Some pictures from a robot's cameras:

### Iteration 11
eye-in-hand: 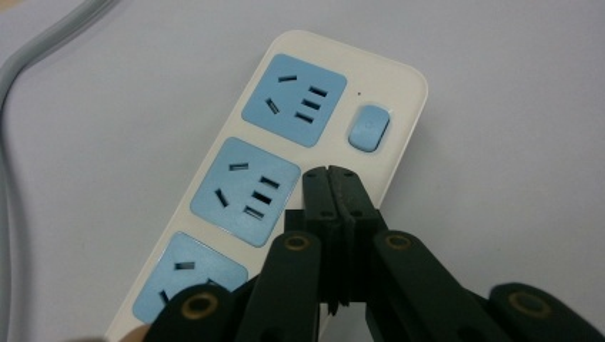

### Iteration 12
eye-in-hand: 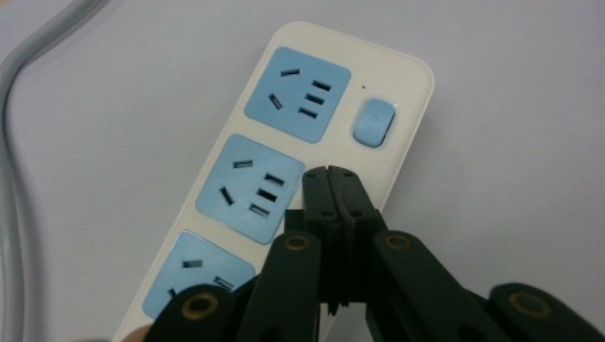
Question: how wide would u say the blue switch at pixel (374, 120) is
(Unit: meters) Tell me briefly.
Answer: Approximately 0.012 m.

